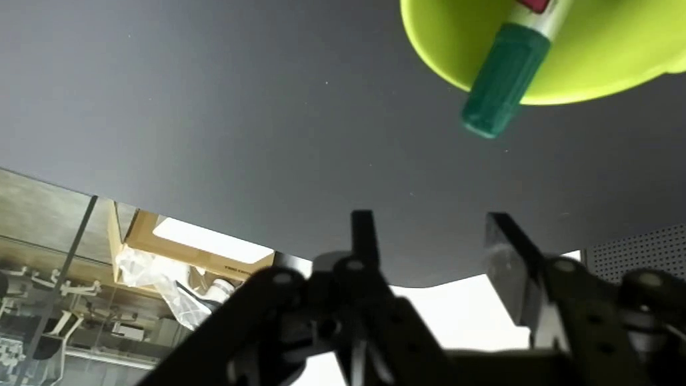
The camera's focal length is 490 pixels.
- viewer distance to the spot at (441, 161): 15.7 in
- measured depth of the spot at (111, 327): 206.0 in
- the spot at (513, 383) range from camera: 3.5 in
